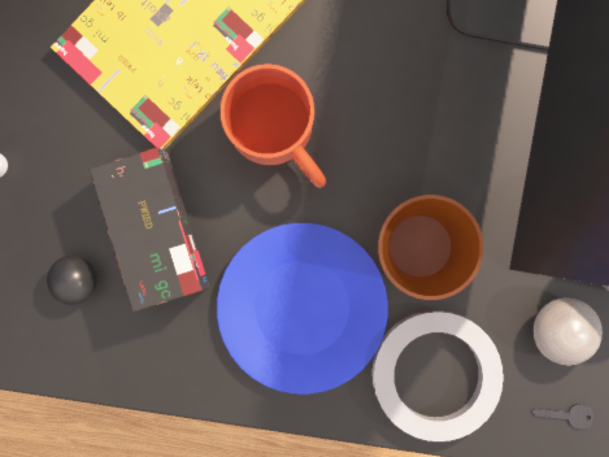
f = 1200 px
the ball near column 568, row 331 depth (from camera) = 39 inches.
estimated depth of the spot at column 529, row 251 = 36 inches.
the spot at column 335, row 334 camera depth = 41 inches.
